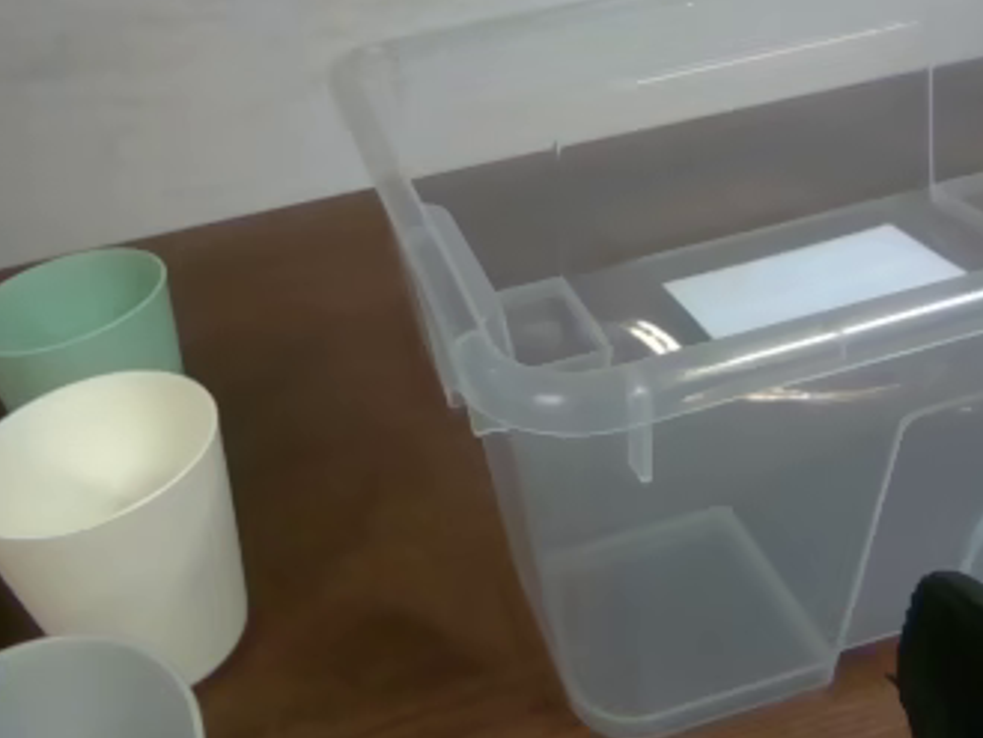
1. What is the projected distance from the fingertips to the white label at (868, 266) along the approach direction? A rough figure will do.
343 mm
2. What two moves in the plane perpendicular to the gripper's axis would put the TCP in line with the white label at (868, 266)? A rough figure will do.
Right by 198 mm and down by 119 mm
